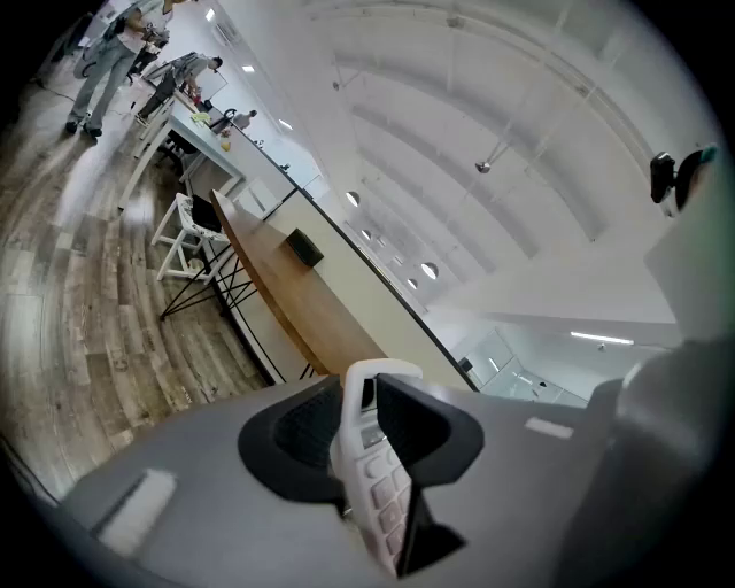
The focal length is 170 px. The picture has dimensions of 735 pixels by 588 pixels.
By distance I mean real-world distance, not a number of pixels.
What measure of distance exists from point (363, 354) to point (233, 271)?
1099 millimetres

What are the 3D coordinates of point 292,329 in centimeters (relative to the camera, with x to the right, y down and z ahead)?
(-17.9, 9.0, 40.0)

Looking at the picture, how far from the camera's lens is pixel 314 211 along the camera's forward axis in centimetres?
105.1

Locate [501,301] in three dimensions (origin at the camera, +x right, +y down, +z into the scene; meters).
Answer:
(2.758, 0.191, 3.005)

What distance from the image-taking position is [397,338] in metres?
0.944

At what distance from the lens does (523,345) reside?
291.6 cm

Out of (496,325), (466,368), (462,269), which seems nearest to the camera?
(466,368)

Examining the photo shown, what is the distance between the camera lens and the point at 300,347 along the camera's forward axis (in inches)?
15.58

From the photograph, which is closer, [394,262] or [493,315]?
[493,315]

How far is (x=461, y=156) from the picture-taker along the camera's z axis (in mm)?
2471

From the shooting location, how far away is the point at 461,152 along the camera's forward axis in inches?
94.48

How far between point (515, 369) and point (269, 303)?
4.968 meters

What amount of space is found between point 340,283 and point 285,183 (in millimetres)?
888

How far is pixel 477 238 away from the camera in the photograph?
3.533 meters

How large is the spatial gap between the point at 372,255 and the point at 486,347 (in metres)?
4.691

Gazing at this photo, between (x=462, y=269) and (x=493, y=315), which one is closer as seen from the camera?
(x=493, y=315)

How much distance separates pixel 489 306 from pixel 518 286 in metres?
0.717

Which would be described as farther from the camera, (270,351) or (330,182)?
(330,182)

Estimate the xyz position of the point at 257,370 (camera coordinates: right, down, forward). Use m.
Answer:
(-0.729, 0.531, 1.005)

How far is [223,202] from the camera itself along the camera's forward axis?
495mm

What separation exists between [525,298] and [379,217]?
4789 millimetres

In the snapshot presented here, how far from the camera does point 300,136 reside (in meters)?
3.568

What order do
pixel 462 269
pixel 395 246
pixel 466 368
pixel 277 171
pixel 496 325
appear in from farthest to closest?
pixel 395 246 > pixel 462 269 > pixel 496 325 > pixel 466 368 > pixel 277 171
